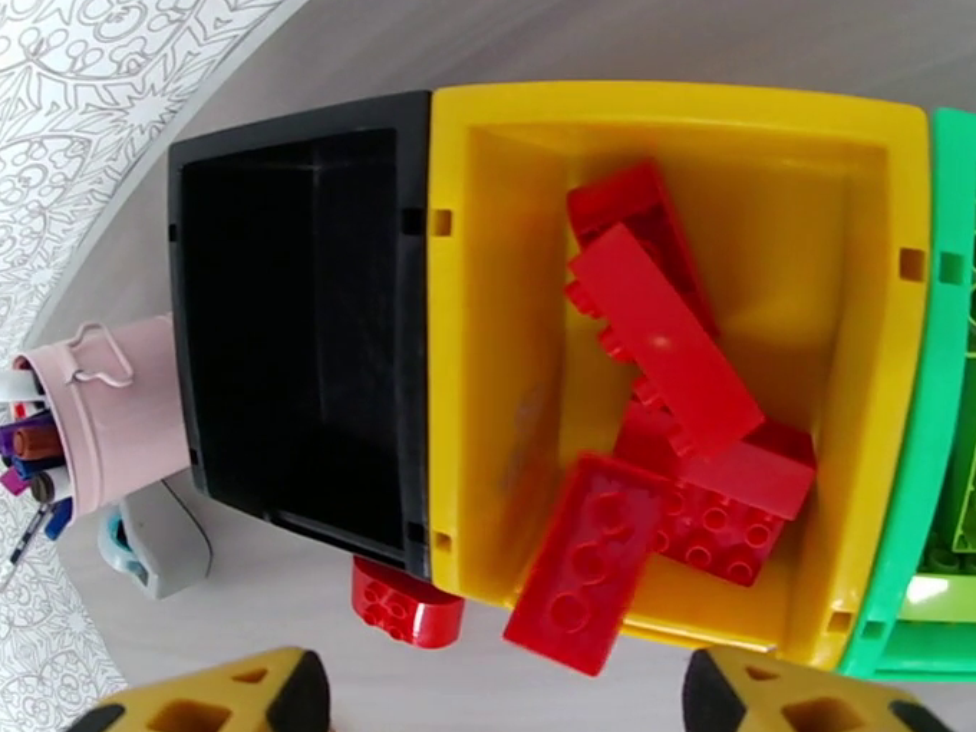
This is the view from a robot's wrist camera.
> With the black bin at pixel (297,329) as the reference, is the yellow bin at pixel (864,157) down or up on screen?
up
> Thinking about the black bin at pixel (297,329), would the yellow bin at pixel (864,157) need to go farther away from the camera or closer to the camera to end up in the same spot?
farther
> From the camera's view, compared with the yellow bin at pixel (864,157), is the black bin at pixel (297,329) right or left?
left
